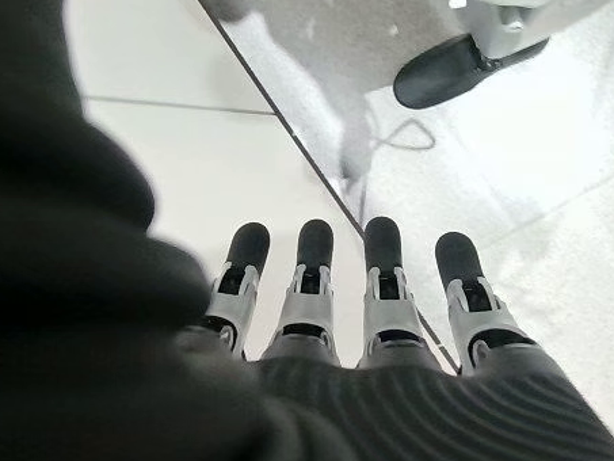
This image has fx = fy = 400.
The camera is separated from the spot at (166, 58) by 34 centimetres.
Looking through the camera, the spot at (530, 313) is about 50 centimetres away.
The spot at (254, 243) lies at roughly 14 centimetres from the camera.
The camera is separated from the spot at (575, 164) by 46 centimetres.
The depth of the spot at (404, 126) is 51 centimetres.
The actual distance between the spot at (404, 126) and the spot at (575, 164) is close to 20 centimetres.
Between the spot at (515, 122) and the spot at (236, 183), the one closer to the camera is the spot at (236, 183).
